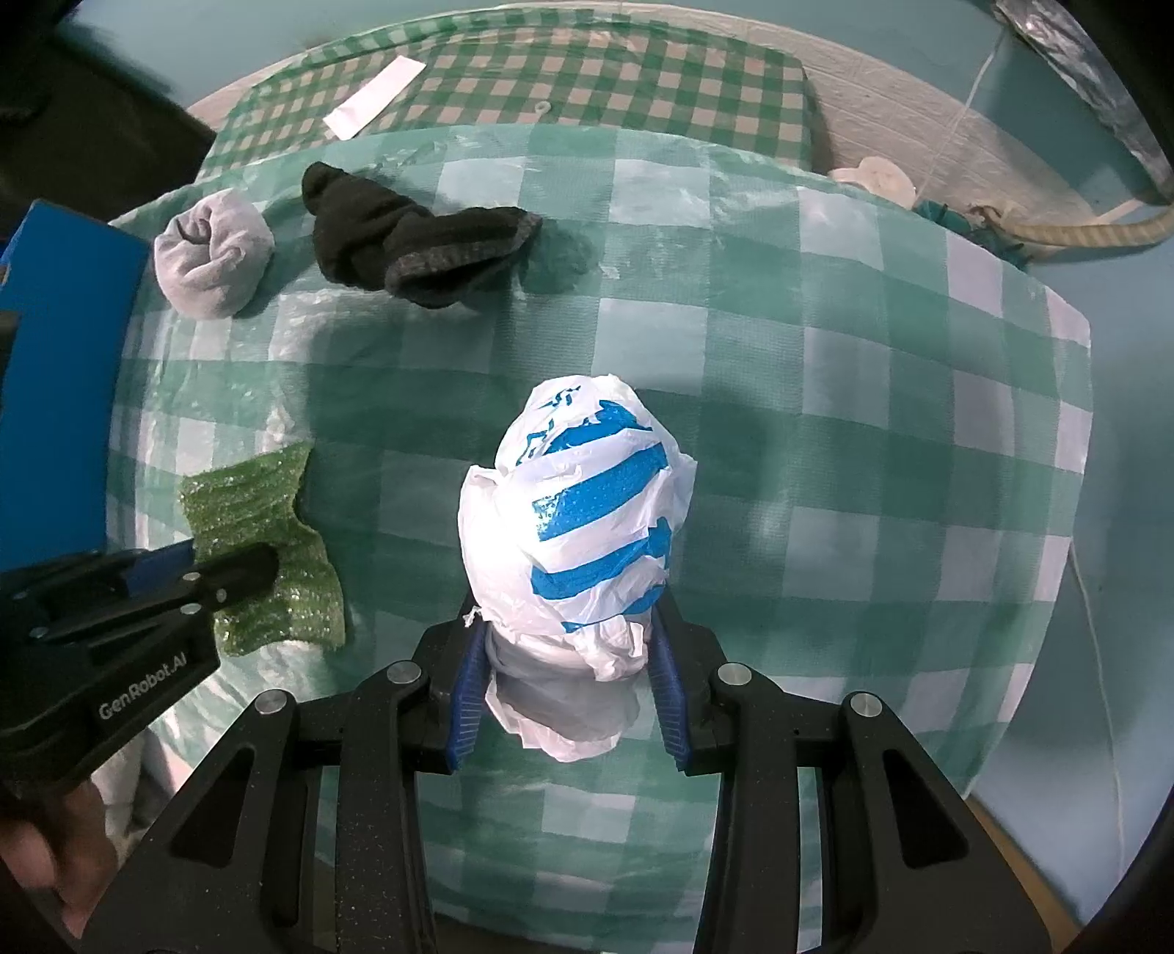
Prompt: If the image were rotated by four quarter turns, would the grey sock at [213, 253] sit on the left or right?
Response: Left.

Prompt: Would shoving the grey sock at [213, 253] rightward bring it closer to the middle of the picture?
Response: Yes.

